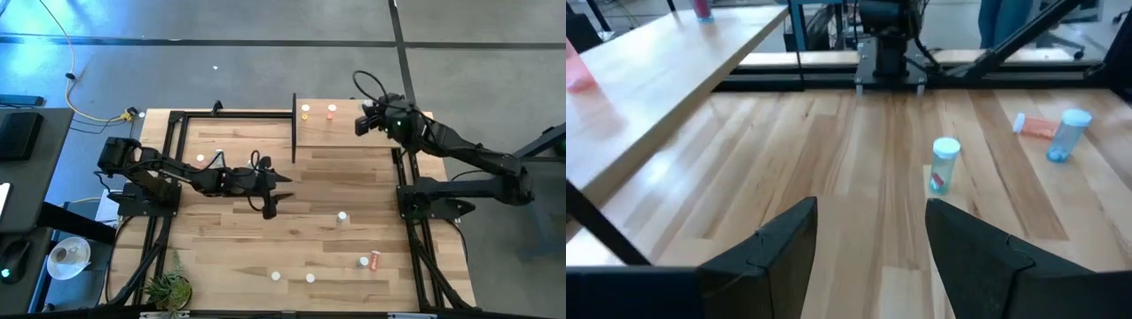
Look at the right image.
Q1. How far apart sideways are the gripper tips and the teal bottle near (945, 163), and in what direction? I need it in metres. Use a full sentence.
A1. The lateral offset of the teal bottle near (945, 163) from the gripper fingertips is 0.09 m right.

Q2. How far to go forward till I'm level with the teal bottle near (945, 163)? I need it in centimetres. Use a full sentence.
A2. Moving straight along its axis, the tool tip reaches the level of the teal bottle near (945, 163) after 18 cm.

